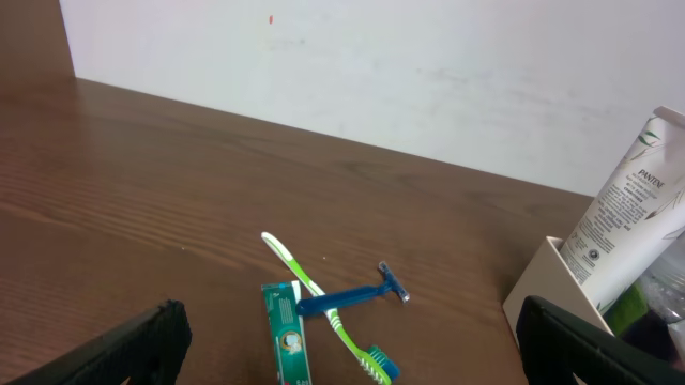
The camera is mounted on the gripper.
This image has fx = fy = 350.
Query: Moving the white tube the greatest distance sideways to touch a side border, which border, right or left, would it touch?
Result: Left
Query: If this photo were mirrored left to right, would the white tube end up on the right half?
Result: No
